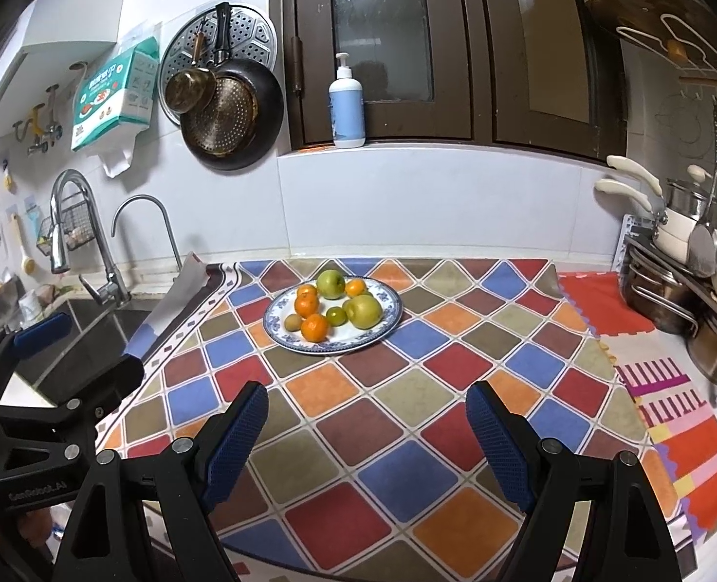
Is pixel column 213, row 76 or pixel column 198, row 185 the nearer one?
pixel column 213, row 76

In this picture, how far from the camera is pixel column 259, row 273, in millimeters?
603 mm

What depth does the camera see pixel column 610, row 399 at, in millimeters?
258 mm

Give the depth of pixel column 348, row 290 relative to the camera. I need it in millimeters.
508 mm

